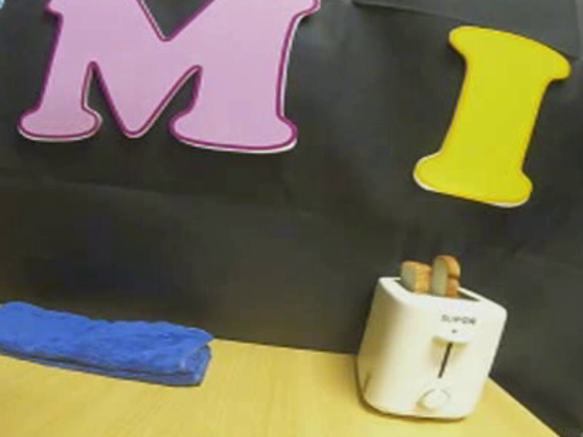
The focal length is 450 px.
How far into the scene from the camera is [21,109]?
19.83 inches

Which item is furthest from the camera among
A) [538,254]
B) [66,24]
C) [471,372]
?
[538,254]

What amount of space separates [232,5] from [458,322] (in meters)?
0.50

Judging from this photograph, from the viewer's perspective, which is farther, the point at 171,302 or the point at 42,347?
the point at 171,302

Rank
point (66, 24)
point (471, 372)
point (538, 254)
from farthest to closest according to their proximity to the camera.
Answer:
point (538, 254) → point (66, 24) → point (471, 372)

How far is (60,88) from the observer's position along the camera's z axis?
0.50 meters

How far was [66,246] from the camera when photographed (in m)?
0.55

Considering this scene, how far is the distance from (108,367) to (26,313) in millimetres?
199

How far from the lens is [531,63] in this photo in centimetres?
51.6

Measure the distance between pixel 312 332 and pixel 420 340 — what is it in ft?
0.72

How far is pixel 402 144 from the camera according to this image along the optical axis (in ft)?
1.78

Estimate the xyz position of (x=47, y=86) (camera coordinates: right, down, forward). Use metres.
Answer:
(-0.315, -0.224, 0.500)

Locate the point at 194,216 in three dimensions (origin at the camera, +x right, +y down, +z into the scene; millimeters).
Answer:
(-121, -5, 550)

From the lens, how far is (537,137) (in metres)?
0.54

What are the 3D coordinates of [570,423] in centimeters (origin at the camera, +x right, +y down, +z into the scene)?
(53.8, 38.2, 59.9)

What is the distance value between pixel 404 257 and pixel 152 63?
1.413ft

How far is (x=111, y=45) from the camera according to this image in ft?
1.63

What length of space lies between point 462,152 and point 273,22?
0.994 feet

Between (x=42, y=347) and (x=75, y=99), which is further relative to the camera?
(x=75, y=99)

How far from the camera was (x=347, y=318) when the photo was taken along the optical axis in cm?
58.2

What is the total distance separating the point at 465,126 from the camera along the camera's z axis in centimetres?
53.7

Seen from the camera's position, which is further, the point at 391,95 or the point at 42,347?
the point at 391,95

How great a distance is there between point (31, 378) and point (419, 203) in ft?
1.68
